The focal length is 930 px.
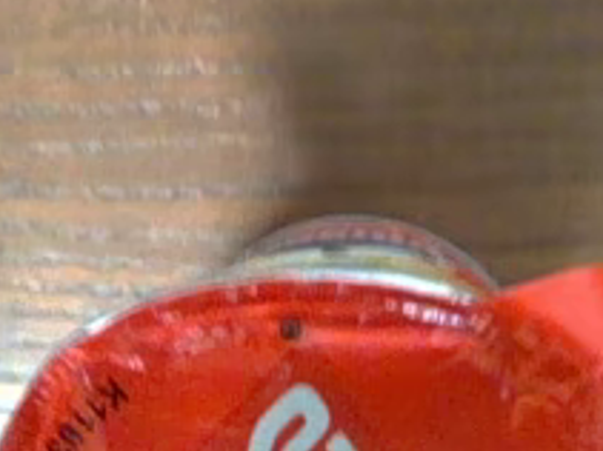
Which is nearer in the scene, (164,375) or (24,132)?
(164,375)

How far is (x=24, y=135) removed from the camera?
0.185 meters

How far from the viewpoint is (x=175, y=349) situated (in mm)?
80

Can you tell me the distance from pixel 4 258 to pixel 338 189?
70 millimetres

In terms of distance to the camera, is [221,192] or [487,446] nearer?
[487,446]

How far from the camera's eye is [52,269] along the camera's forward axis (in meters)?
0.186

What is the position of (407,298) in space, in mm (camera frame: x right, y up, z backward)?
(9, -6, -80)

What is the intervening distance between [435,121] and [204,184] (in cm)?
4.6

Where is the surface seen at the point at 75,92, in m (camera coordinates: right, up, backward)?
(-0.045, 0.027, -0.183)

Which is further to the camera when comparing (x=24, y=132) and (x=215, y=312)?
(x=24, y=132)

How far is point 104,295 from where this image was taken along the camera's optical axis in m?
0.185

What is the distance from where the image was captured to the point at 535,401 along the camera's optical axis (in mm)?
79

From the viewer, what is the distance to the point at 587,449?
0.079 meters

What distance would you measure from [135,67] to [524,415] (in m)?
0.124

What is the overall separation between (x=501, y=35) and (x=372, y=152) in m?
0.032

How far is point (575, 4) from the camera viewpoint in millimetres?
173

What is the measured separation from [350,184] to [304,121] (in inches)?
0.59

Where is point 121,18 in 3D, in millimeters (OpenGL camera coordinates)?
(-36, 41, -181)

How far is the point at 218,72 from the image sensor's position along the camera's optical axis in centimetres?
18.0

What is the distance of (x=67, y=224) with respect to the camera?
0.185 meters
